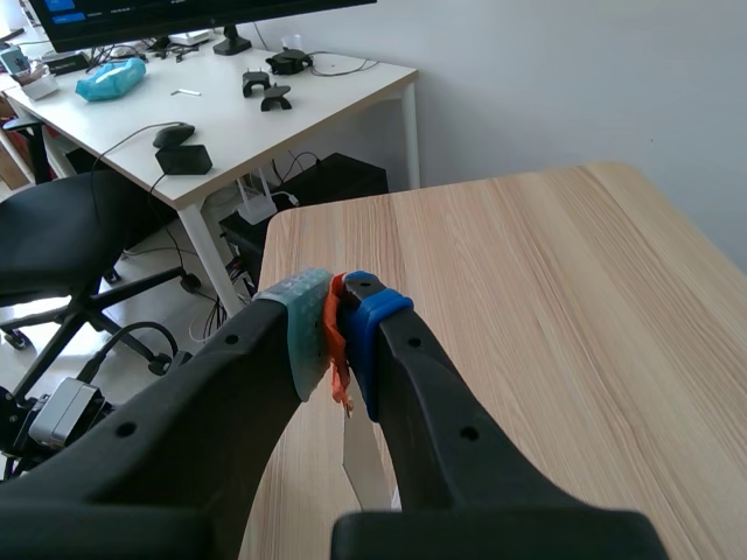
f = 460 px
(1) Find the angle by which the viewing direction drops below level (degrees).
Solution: 43 degrees
